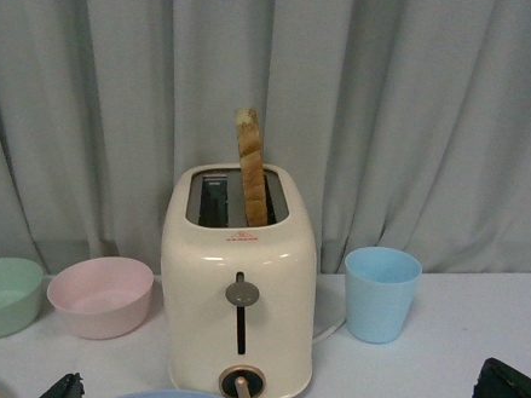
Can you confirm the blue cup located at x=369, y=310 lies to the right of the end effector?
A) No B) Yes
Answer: B) Yes
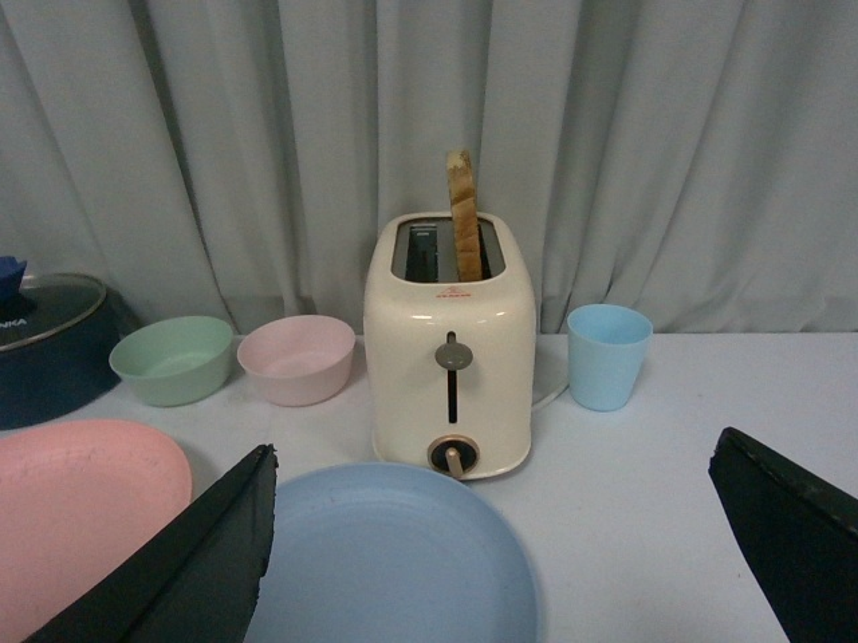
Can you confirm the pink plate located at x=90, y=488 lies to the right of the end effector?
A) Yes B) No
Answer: B) No
